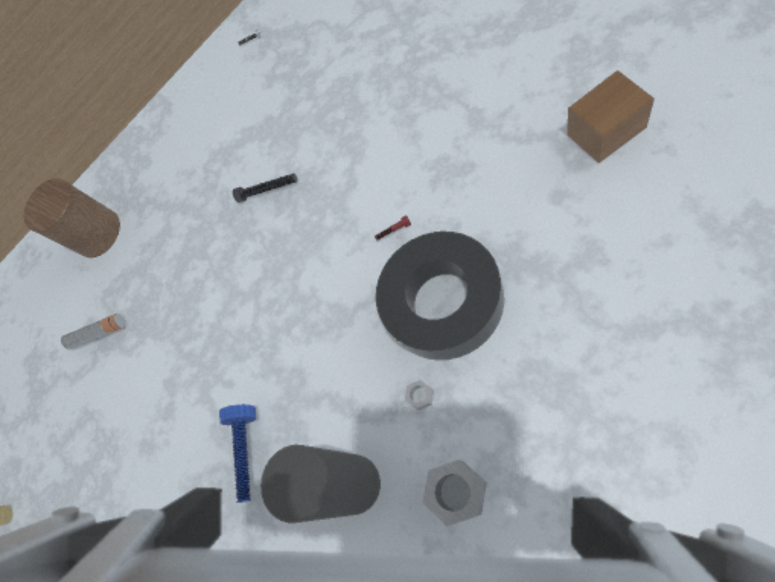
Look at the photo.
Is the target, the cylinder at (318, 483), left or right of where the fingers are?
left
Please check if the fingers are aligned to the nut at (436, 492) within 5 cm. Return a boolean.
true
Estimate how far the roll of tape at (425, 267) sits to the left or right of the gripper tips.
1.4 cm to the right
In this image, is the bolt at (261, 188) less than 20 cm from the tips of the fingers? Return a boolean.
false
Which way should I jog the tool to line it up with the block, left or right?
right
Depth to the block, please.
about 23.8 cm
